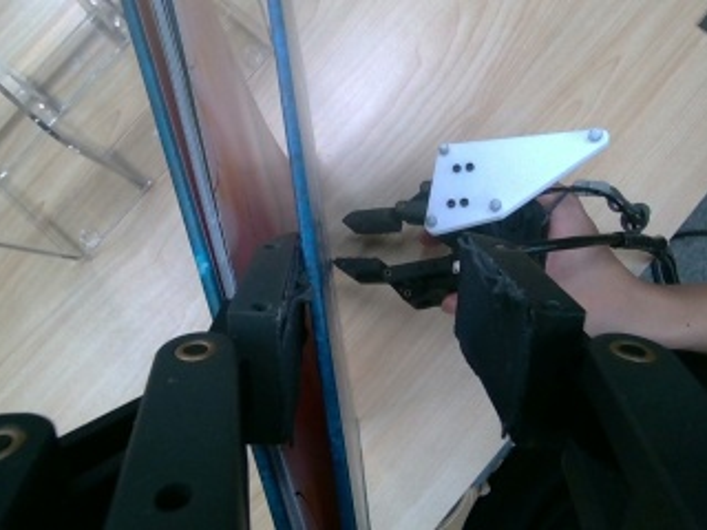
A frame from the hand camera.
Question: how far is it the spot at pixel (272, 334) to the flat grey three-cornered plate near (507, 175)
Measure in inches. Reply in plain English.
Answer: Roughly 7.8 inches.

Question: For the spot at pixel (272, 334) and the flat grey three-cornered plate near (507, 175), whose distance to the camera is larger? Reply in plain English.
Answer: The flat grey three-cornered plate near (507, 175) is the more distant one.

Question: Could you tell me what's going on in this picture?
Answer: Two black gripper jaws reach into view, with one of them between tall, blue-edged panels. On the right, a person's hand is by another black gripper with pointed fingers and cables. Below is a light wood-look floor, with some clear, see-through furniture off to the left.

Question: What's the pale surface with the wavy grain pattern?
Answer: It's a light wood or wood-look floor.

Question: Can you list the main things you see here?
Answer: Black grippers, a hand, blue-edged panels, clear plastic furniture, wooden floor

